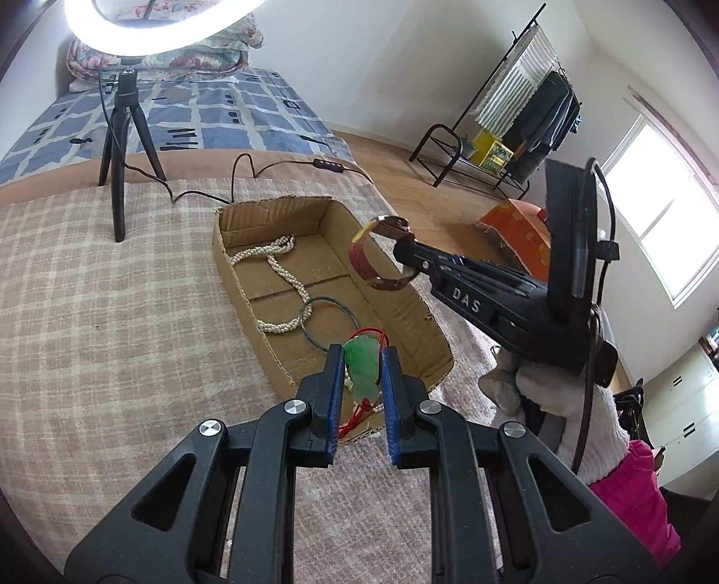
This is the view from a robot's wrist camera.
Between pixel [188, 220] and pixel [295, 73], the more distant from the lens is pixel [295, 73].
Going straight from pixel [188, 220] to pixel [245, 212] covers 9.5 cm.
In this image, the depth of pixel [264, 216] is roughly 31.1 cm.
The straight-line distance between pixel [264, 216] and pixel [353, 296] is 14.7 cm.
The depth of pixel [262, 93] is 79.0 cm.
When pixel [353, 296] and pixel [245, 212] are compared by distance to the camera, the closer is pixel [245, 212].
